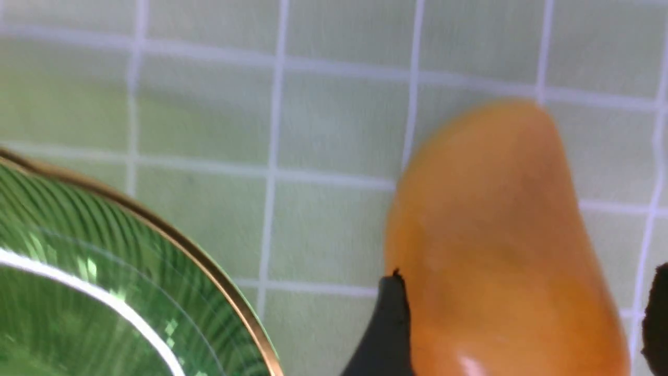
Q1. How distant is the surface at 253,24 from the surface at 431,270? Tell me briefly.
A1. Looks like 0.110 m.

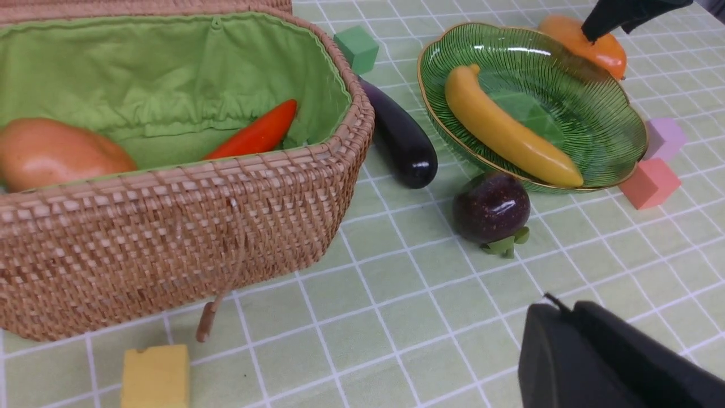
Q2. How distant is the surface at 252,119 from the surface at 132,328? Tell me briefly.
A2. Looks like 0.197 m.

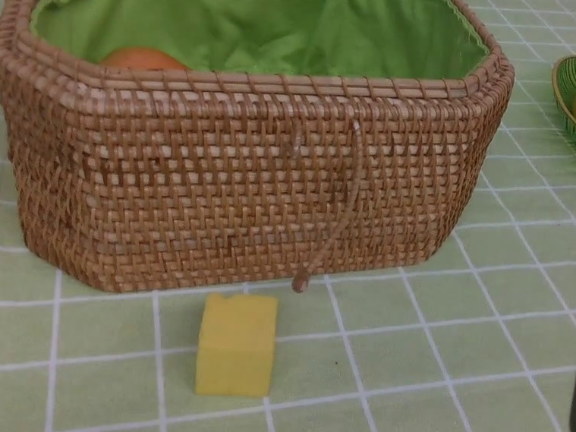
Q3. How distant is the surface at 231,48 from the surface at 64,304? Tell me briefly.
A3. Looks like 0.205 m.

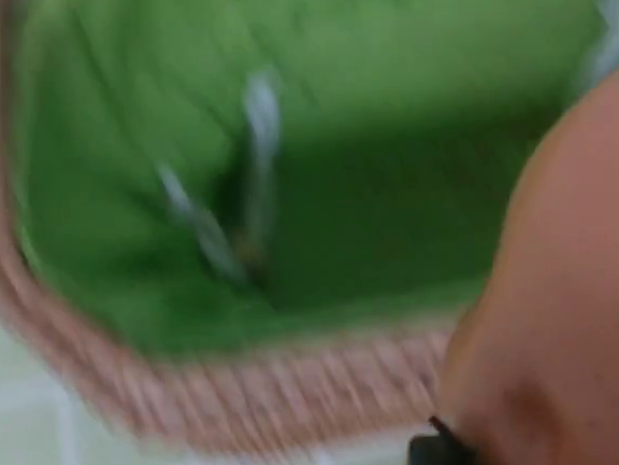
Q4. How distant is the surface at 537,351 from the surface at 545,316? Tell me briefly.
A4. Looks like 0.003 m.

